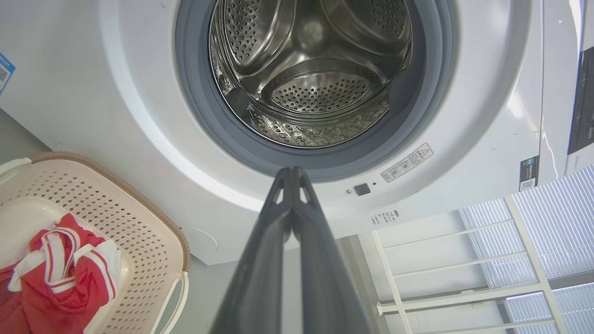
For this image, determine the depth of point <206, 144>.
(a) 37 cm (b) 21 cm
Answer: a
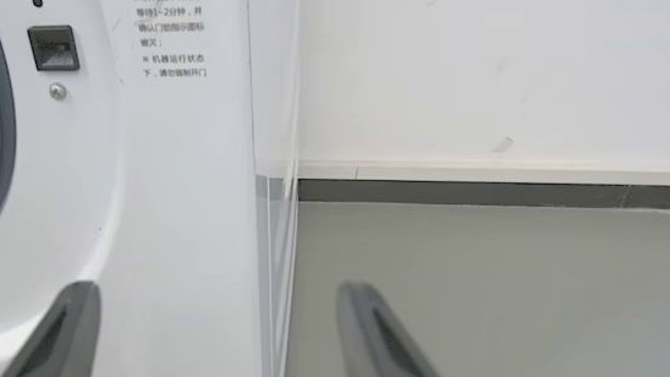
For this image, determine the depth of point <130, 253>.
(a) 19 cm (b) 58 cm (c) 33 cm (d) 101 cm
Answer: c
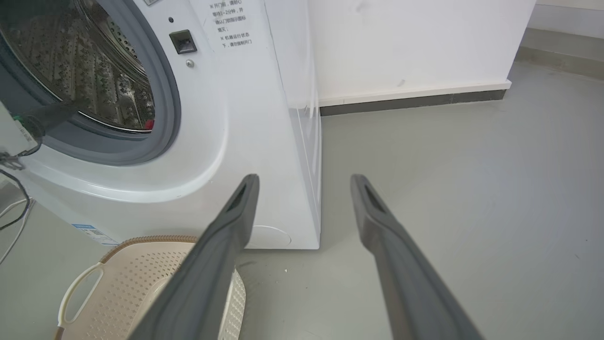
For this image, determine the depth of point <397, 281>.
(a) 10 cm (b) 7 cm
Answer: b
